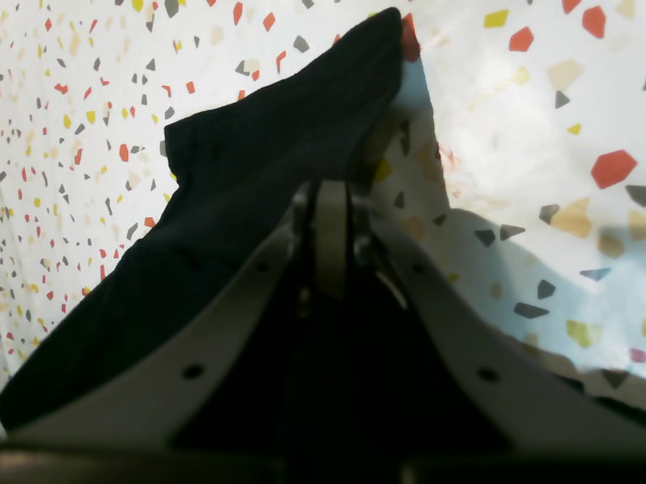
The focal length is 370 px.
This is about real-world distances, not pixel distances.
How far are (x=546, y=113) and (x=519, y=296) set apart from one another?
3.05 inches

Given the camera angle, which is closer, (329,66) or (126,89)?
(329,66)

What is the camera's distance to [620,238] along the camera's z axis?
13.7 cm

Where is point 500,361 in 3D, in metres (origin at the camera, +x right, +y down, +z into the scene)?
(0.029, 0.020, 0.060)

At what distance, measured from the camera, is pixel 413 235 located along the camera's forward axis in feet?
0.588

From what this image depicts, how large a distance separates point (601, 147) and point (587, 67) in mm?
31

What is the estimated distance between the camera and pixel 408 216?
18.0 centimetres

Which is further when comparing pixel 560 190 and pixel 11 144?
pixel 11 144

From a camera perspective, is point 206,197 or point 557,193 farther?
point 206,197

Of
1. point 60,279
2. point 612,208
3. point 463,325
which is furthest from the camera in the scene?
point 60,279

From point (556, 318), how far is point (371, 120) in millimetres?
119

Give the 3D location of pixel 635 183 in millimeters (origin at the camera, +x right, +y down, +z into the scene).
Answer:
(117, -22, 132)

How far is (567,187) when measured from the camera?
144mm

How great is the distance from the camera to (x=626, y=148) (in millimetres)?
133

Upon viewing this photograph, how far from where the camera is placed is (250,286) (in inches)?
3.18

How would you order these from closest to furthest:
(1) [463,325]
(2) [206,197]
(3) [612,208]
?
(1) [463,325] → (3) [612,208] → (2) [206,197]

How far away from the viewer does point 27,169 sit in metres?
0.381

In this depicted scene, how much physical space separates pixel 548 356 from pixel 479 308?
3.4 centimetres

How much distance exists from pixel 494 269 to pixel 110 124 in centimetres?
29.9

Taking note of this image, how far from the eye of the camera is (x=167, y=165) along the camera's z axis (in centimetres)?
26.8

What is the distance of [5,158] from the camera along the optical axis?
1.328ft

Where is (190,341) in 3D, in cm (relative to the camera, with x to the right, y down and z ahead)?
(-2.3, 1.8, 6.6)

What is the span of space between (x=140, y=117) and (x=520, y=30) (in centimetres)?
25.1
